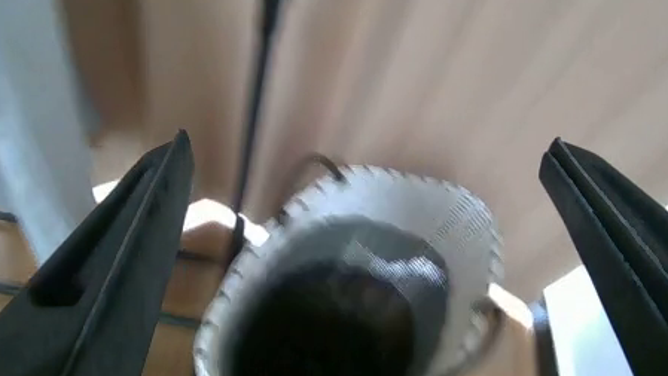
The z-distance from the camera to the point at (92, 24) is 75 cm.
The point at (360, 287) appears at a camera distance of 109 cm.
As for the point at (545, 109) and the point at (597, 204), the farther away is the point at (545, 109).
Along the camera's viewing axis, the point at (194, 251) is 114 cm out.
Between the point at (473, 226) and the point at (5, 220), the greater distance from the camera belongs to the point at (5, 220).
